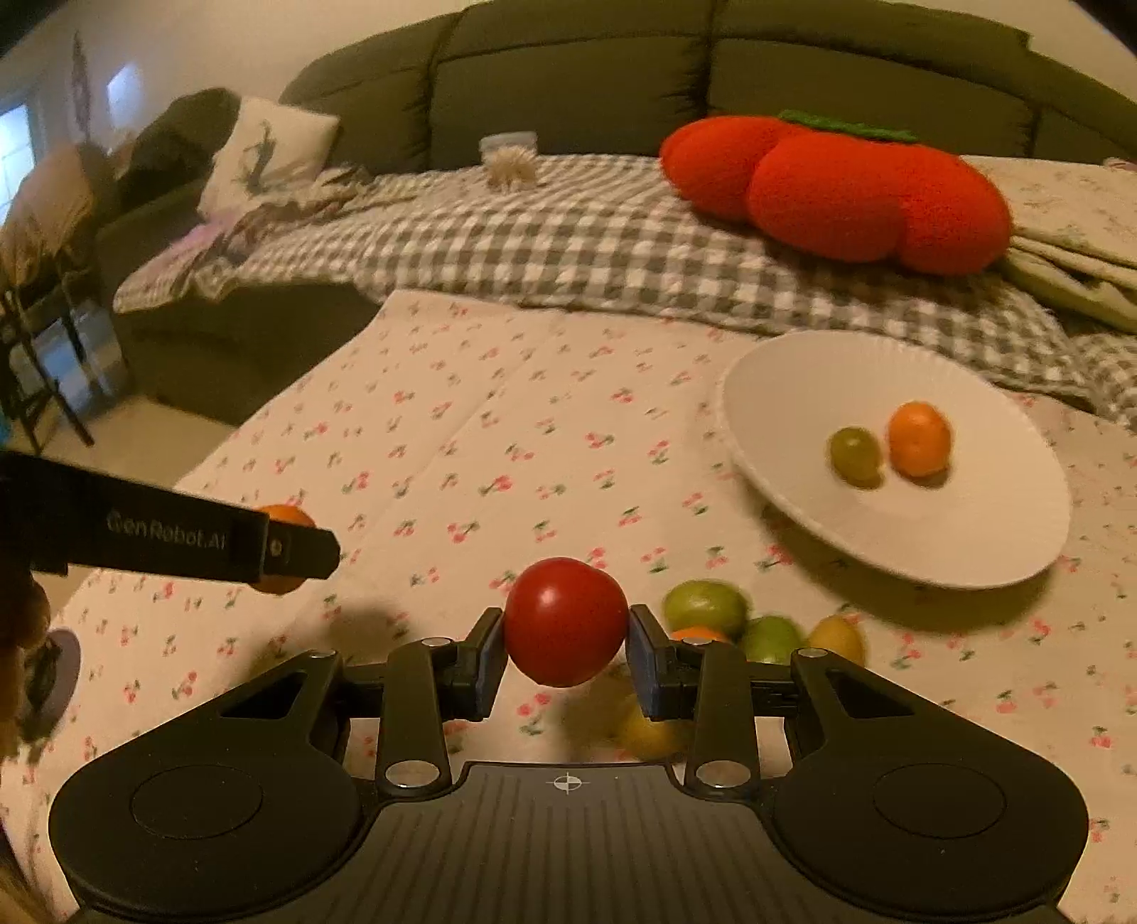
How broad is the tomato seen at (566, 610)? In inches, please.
1.2 inches
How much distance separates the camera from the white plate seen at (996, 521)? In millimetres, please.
214 millimetres
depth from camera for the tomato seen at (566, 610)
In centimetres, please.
12.1 centimetres
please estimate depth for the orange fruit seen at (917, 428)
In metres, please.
0.247 metres
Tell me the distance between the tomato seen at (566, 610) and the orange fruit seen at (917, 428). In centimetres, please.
23.9 centimetres
